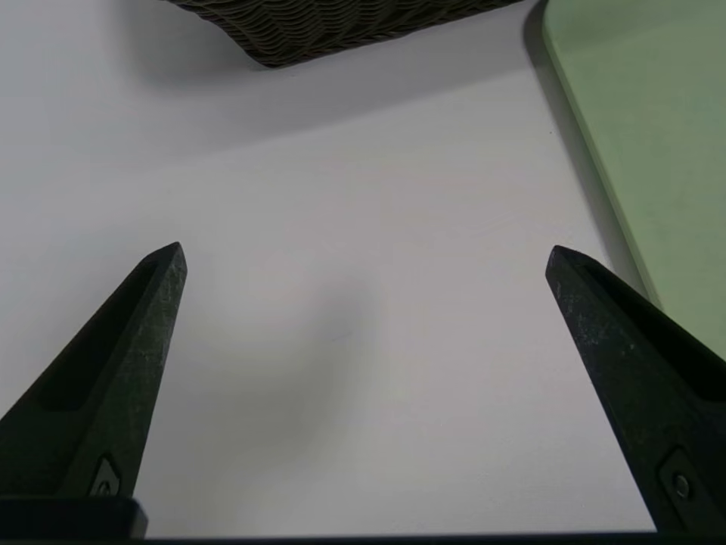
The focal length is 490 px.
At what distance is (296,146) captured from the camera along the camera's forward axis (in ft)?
0.943

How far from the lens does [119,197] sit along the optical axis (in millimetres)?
289

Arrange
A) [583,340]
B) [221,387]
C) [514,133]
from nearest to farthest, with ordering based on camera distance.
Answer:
[583,340] < [221,387] < [514,133]

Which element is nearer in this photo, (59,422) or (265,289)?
(59,422)

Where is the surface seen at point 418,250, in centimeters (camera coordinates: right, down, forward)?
(2.9, -1.1, 26.1)

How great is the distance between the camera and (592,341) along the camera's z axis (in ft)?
0.345

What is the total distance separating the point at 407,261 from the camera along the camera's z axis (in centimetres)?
26.0

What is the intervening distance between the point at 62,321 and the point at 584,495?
11.20 inches

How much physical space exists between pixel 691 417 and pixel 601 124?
23.3cm

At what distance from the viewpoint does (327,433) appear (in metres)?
0.238

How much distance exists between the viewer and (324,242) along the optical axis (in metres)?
0.267

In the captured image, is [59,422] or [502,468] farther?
[502,468]

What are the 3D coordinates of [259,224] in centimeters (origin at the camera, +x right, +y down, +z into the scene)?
(-5.9, -2.7, 27.5)

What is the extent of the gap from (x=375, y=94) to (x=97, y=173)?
0.180 meters

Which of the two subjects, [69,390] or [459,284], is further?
[459,284]

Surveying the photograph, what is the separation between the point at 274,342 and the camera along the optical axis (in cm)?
25.3

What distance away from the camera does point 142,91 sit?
0.312 m

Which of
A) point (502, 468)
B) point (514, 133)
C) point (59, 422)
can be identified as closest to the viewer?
point (59, 422)

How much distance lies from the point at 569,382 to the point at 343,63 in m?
0.221

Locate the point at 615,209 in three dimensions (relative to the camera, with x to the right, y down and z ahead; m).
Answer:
(0.126, -0.031, 0.251)

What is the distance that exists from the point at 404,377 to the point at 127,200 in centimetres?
19.6

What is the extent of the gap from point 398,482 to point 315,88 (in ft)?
0.745

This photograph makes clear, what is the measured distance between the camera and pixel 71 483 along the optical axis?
0.198ft
